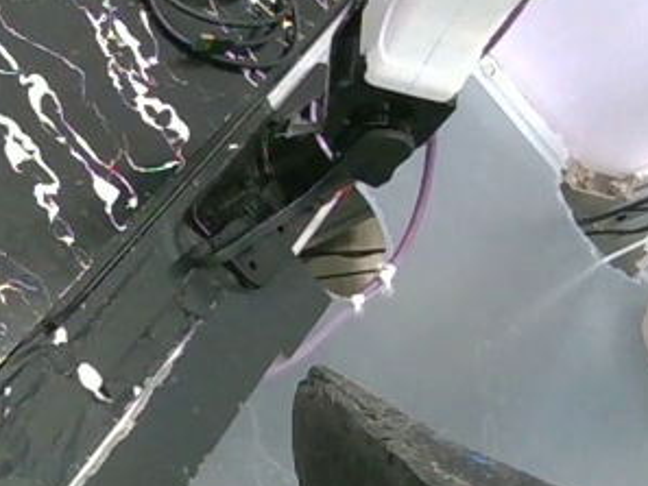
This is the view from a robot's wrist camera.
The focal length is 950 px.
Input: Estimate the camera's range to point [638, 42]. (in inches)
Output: Estimated at 34 in.
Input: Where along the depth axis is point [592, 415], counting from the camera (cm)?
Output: Looks like 83 cm.
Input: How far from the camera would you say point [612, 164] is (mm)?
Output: I'd say 934 mm.
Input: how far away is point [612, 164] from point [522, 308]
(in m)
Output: Estimated: 0.20 m.
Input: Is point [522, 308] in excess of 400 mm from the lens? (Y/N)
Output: Y.
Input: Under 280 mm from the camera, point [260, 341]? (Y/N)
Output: N.
